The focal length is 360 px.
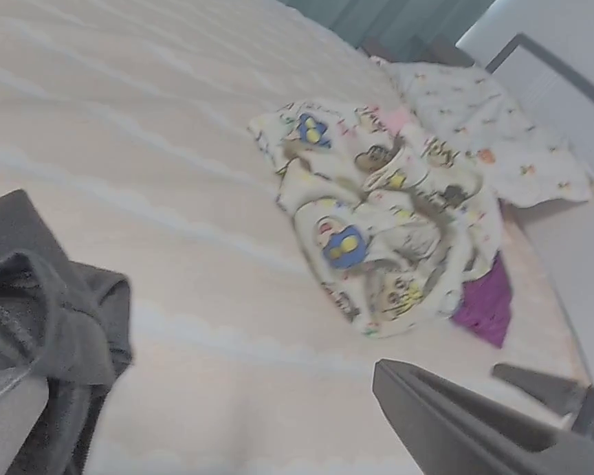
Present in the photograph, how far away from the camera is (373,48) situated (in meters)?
1.412

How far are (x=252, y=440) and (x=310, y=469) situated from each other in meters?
0.045

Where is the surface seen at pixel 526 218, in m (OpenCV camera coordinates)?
(0.641, -0.039, 0.942)

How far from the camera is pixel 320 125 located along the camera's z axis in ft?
1.124

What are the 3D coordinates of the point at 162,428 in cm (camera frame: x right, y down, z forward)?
(-6.2, 9.7, 16.0)

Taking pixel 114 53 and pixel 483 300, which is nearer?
pixel 114 53

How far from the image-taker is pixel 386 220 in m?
0.320

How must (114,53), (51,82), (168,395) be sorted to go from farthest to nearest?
(114,53) → (51,82) → (168,395)

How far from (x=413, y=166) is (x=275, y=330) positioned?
8.27 inches

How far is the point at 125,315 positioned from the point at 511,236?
93.8 centimetres

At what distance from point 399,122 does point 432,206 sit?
4.68 inches

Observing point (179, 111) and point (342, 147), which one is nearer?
point (179, 111)

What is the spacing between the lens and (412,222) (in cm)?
33.0

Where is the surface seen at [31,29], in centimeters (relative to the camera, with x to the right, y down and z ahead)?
(-24.1, -19.5, 23.8)

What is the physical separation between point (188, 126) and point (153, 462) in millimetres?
266

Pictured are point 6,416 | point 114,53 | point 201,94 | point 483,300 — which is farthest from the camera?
point 483,300

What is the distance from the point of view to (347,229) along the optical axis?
29.3cm

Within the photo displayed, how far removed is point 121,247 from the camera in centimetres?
19.7

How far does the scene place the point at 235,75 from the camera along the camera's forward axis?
0.427 m

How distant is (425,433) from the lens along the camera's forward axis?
0.078 m

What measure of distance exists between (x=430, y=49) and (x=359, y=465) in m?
1.561

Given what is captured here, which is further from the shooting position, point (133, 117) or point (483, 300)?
point (483, 300)

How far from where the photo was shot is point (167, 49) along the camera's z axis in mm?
362
